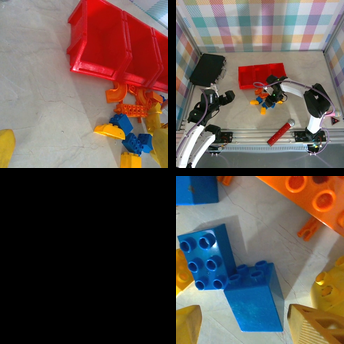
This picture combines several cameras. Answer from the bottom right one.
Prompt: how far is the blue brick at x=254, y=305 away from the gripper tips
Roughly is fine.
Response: 1 cm

